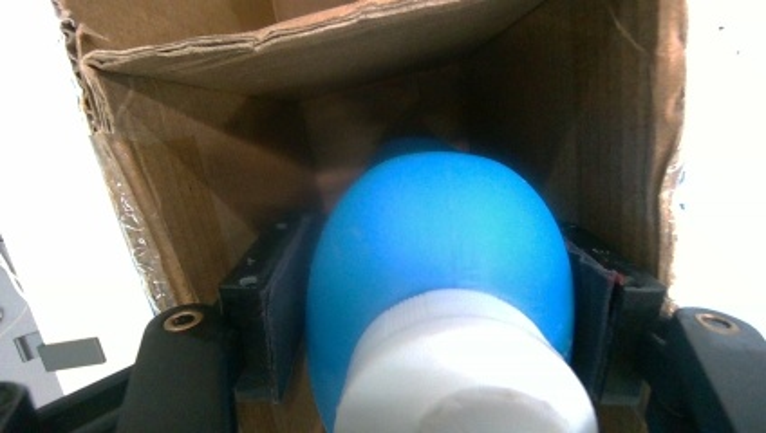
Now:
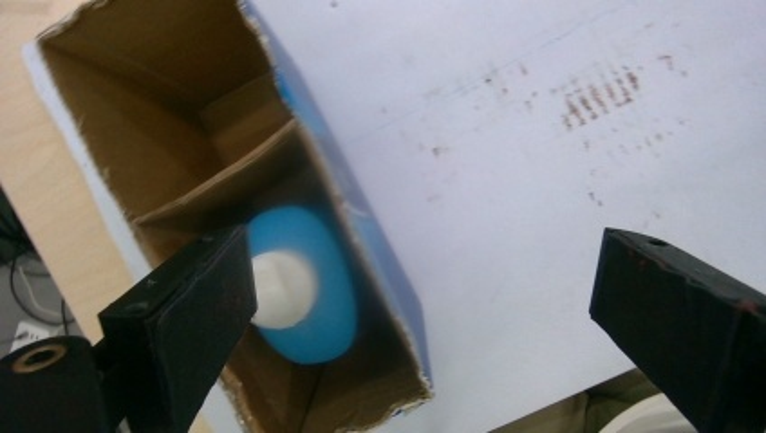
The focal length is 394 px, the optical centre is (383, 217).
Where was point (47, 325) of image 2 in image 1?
out of view
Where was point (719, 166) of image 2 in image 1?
out of view
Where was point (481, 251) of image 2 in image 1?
hidden
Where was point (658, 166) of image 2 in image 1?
out of view
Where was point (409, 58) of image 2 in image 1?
out of view
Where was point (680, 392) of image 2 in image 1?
on the gripper
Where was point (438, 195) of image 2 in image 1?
hidden
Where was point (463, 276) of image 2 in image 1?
hidden
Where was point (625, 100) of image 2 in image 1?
out of view
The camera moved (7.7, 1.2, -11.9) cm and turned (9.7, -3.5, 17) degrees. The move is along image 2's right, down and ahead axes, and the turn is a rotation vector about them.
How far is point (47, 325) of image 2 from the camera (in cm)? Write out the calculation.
Same point in image 1: out of view, so can't triangulate
Depth ≈ 106.8 cm
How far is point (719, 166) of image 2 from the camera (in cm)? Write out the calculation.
Same point in image 1: out of view, so can't triangulate
Depth ≈ 34.8 cm
